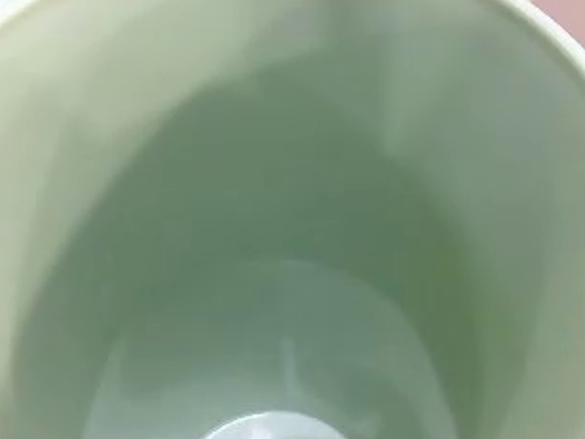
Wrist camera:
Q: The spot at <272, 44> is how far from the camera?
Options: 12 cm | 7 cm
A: 12 cm
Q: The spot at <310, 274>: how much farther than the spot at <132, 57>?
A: 4 cm
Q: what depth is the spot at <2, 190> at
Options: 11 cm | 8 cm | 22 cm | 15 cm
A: 11 cm
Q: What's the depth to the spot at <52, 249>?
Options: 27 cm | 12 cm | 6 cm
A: 12 cm
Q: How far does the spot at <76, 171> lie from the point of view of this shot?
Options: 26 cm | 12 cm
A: 12 cm
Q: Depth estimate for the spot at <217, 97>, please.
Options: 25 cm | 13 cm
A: 13 cm
